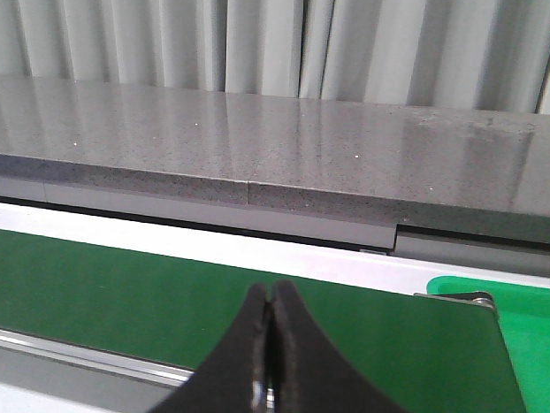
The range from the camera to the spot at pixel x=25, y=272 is 0.47 m.
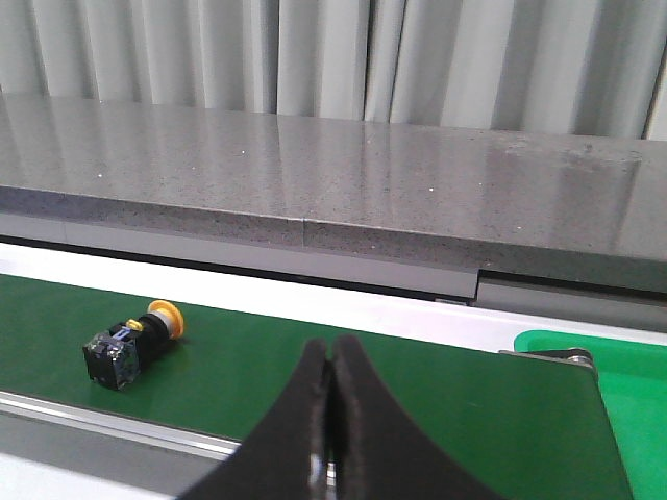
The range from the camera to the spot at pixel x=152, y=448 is 0.37 m.
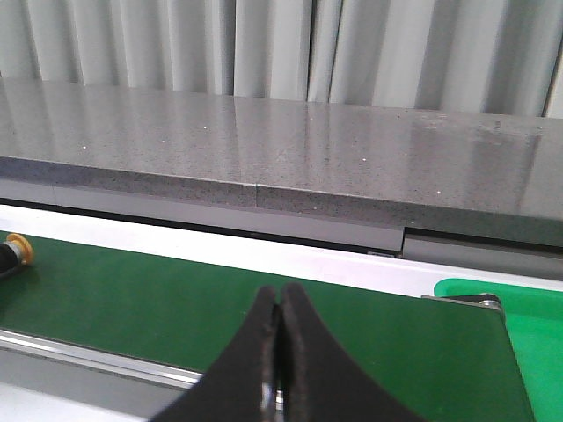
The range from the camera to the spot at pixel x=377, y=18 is 1.12 m.
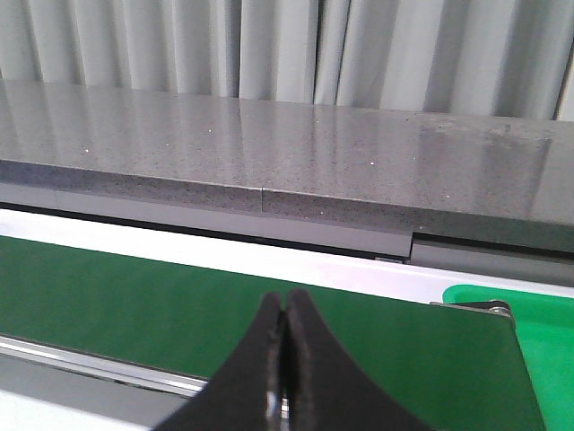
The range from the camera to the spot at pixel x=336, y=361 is 0.08 m.
